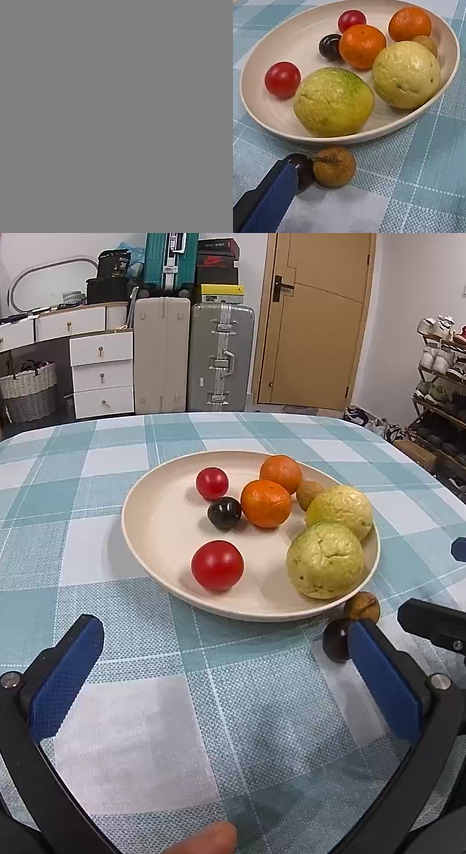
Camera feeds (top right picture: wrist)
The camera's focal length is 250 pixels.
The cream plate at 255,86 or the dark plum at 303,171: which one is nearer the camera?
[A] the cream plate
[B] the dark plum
B
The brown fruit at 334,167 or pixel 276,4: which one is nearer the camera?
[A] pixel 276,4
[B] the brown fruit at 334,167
B
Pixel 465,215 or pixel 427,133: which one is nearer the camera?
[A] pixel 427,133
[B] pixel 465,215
B
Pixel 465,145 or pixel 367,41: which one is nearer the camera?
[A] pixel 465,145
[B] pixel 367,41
A
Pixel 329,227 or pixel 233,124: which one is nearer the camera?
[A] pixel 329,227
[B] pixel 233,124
A
